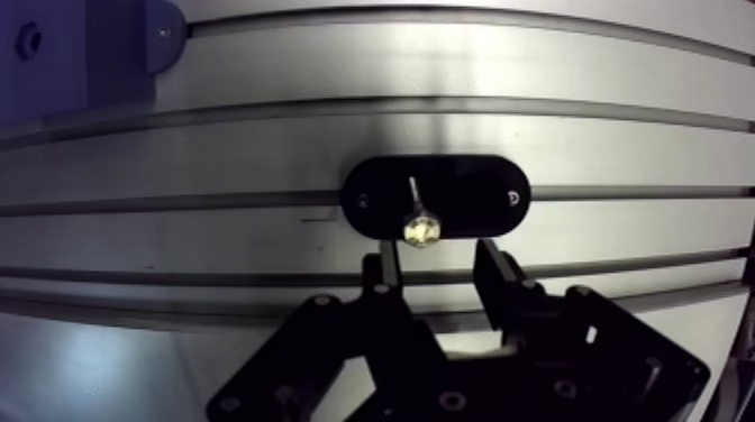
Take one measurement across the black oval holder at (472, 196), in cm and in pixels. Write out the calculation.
Real span ≈ 10.4 cm
Edge pixels: (339, 201), (530, 196)
Apparent span = √((530 - 339)² + (201 - 196)²) = 191 px
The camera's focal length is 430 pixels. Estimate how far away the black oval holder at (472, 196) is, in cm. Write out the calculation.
Depth = focal length · real span / apparent span = 430 · 10.4 / 191 = 23.4 cm
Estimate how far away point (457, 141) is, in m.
0.23
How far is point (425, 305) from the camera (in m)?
0.26
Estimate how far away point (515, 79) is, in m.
0.22
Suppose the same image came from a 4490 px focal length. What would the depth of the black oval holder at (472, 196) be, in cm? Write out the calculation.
Depth = focal length · real span / apparent span = 4490 · 10.4 / 191 = 244.5 cm
